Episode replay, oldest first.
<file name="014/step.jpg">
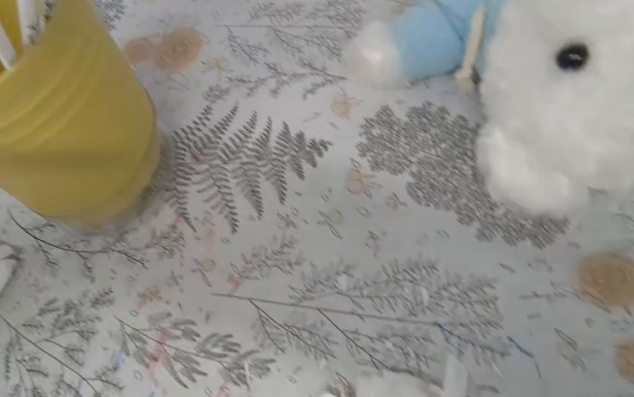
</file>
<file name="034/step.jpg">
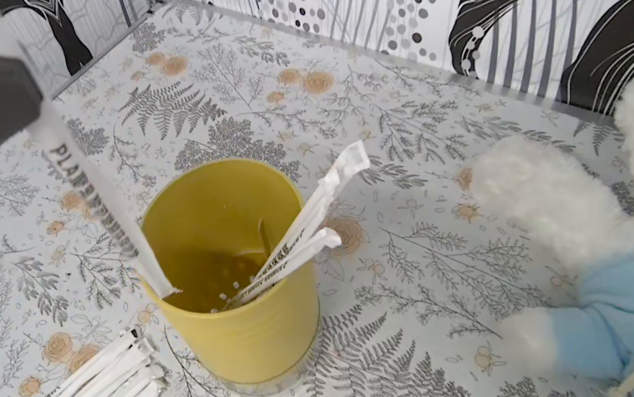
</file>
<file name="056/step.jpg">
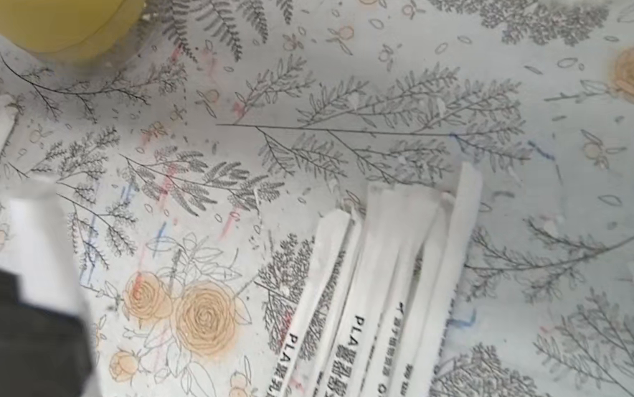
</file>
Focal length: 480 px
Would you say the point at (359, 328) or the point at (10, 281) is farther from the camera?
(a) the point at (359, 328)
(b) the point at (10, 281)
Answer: a
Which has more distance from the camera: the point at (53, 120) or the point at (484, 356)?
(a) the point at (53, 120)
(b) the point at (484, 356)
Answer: a
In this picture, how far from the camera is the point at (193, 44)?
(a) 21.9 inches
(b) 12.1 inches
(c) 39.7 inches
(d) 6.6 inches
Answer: b
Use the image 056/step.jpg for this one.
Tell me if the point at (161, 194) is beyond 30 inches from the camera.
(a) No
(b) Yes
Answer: a
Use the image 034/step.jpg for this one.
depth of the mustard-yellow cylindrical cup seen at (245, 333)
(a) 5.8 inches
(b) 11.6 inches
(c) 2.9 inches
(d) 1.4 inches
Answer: b
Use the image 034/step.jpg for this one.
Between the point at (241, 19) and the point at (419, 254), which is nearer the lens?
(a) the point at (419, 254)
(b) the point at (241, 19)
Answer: a
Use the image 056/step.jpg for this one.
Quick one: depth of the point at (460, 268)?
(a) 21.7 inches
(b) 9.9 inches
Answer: b
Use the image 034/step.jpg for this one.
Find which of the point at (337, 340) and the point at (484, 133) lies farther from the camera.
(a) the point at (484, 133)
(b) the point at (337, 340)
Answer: a
